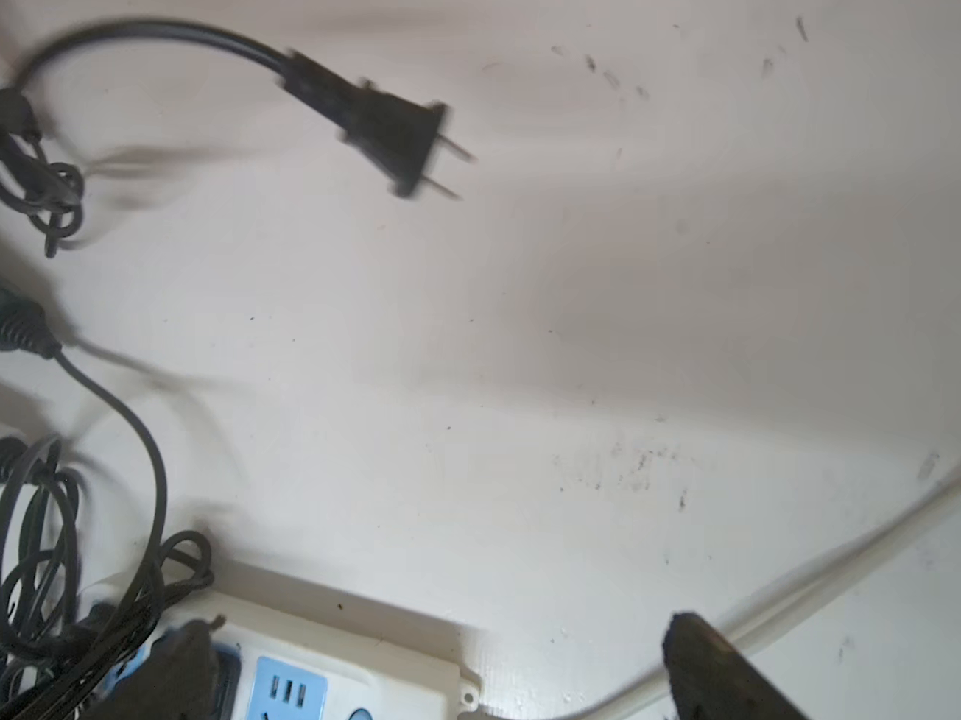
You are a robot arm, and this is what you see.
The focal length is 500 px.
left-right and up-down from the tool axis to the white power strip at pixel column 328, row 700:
left by 4.4 centimetres and down by 12.0 centimetres
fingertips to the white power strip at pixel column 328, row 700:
14.3 centimetres
